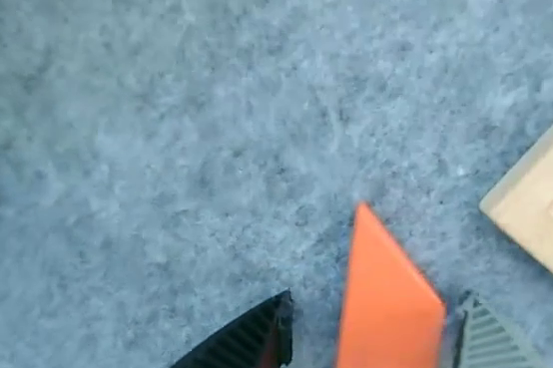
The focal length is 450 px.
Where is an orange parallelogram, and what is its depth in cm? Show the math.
Pixel: (393, 312)
Opposite edges: (342, 320), (442, 333)
Apparent size = √((442 − 342)² + (333 − 320)²) = 101 px
Actual size ≈ 2.4 cm
Depth = focal length × actual size ÷ apparent size = 450 × 2.4 ÷ 101 = 10.7 cm
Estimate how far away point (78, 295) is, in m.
0.121
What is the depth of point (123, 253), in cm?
11.5
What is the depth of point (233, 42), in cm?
9.5
